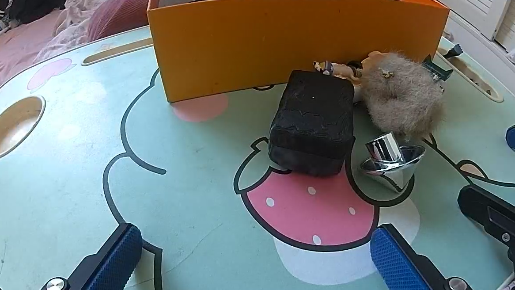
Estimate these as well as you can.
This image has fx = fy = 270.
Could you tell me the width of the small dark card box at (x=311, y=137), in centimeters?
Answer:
Roughly 4.1 centimeters.
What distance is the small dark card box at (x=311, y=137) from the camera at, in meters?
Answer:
Roughly 0.131 meters.
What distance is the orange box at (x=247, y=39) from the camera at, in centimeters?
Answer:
Roughly 16.4 centimeters.
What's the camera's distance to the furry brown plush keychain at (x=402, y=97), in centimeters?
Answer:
Roughly 14.6 centimeters.
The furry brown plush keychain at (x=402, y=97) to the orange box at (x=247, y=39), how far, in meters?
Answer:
Roughly 0.104 meters.
